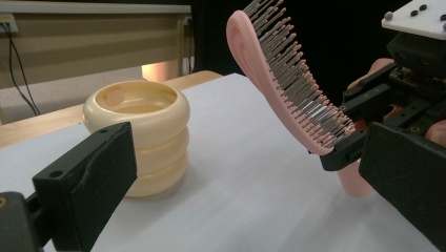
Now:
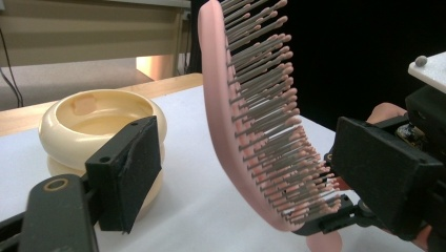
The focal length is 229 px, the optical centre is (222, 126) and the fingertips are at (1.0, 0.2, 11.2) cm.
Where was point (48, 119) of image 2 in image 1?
[88, 107]
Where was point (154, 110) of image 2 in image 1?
[178, 96]
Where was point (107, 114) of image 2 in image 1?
[135, 104]
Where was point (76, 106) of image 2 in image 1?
[107, 98]
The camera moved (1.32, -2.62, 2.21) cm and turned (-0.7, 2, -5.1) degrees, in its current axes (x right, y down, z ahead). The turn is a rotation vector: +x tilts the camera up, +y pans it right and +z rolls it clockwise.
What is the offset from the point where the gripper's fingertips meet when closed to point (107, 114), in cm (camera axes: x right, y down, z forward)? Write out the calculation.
In image 1: (135, 104)
Lens distortion: small
With the camera's turn undone = (135, 104) rotated by (0.7, -2, 5.1) degrees = (128, 93)
Shift in x = 128 − 107 = 21 px
Pixels from centre = 128 − 222 = -94 px
Depth = (focal length × move right − pixels from centre × move ahead) ÷ shift = (229 × 1.32 − (-94) × 2.21) ÷ 21 = (302.28 − (-207.74)) ÷ 21 = 510.02 ÷ 21 = 24.3 cm
Right of the camera = (x − centre x) × depth ÷ focal length = (107 − 222) × 24.3 ÷ 229 = -12.2 cm
Down from the camera = (y − centre y) × depth ÷ focal length = (114 − 126) × 24.3 ÷ 229 = -1.3 cm
Offset = (right, down, depth) − fingertips = (-12.2, -1.3, 24.3) − (1.0, 0.2, 11.2) = (-13.2, -1.5, 13.1) cm
Between the fingers? no
